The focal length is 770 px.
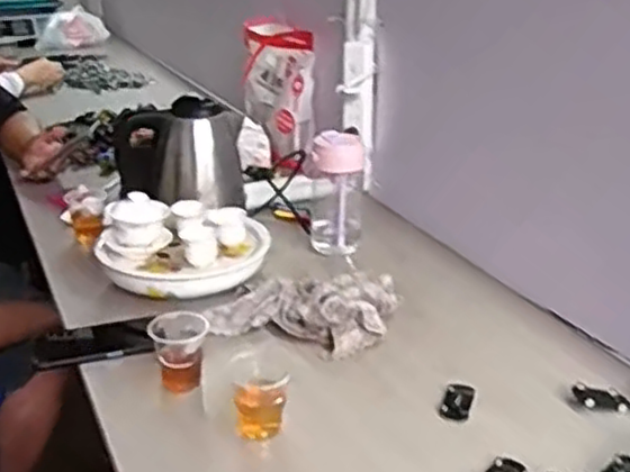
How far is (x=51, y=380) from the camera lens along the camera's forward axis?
147.2 cm

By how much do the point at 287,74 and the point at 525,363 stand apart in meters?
0.800

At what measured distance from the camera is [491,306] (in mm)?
1104

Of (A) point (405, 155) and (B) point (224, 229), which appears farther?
(A) point (405, 155)

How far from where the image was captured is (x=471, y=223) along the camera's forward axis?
130.7 cm

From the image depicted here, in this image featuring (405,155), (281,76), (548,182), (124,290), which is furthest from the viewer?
(281,76)

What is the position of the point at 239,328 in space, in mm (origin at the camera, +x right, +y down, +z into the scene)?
(-97, 119, 983)

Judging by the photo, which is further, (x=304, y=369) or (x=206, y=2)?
(x=206, y=2)

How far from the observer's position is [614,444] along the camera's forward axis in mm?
785

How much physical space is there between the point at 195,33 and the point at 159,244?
72.80 inches

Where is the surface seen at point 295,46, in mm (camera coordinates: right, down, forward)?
(-38, -361, 1469)

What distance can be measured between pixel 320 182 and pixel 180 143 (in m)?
0.252

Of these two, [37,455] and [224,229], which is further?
[37,455]

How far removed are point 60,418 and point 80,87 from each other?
107.7cm

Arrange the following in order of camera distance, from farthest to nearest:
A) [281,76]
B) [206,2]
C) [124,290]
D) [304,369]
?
1. [206,2]
2. [281,76]
3. [124,290]
4. [304,369]

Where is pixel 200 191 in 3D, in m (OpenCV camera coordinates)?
(-0.184, -0.072, 1.236)

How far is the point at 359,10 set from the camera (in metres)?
1.327

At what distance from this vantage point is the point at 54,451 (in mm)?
1424

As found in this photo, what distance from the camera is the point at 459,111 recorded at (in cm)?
130.4

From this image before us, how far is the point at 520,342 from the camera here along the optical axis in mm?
985

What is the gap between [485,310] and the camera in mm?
1086

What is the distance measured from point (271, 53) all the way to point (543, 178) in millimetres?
624

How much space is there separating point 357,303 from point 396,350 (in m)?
0.074
